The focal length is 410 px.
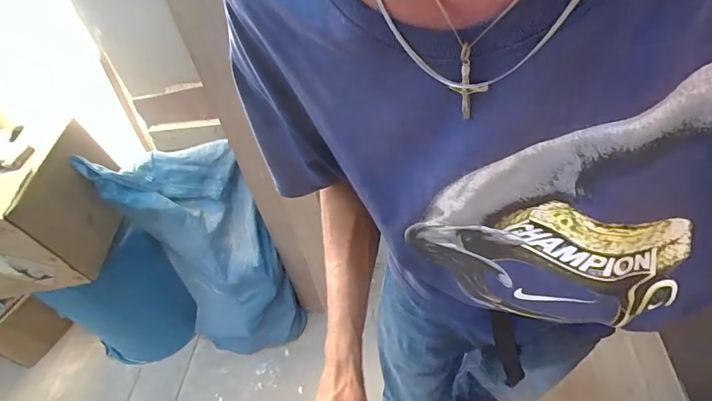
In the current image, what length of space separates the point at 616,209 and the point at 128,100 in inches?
47.80

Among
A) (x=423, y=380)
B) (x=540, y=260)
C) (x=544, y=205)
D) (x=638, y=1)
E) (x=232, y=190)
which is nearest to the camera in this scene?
(x=638, y=1)

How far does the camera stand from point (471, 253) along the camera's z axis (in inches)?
12.95

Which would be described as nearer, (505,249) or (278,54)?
(278,54)

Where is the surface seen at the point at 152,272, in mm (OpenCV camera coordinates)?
(-622, 222, 1255)

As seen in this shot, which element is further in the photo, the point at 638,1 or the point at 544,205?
the point at 544,205

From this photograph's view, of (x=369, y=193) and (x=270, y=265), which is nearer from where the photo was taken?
(x=369, y=193)

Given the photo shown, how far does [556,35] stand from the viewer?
0.542ft

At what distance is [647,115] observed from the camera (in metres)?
0.175

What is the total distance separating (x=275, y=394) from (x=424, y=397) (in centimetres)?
76.2

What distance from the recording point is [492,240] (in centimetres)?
29.8

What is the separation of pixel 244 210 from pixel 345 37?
972 millimetres

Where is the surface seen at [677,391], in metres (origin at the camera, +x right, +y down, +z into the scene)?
(0.923, 0.549, 1.179)

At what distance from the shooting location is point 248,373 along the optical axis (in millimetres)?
1324

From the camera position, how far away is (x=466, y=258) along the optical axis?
34.0 cm

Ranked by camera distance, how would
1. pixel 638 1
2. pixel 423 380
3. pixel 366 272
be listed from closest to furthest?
pixel 638 1 < pixel 366 272 < pixel 423 380

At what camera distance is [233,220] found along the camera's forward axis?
3.745 ft

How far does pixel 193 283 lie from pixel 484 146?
1.169 metres

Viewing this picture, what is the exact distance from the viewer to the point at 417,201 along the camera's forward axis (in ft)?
0.926

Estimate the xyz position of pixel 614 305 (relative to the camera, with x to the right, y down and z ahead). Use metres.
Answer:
(0.193, 0.079, 0.307)

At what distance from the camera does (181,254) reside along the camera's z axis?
1.170m

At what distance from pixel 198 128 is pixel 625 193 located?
1080mm

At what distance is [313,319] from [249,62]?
4.184 feet
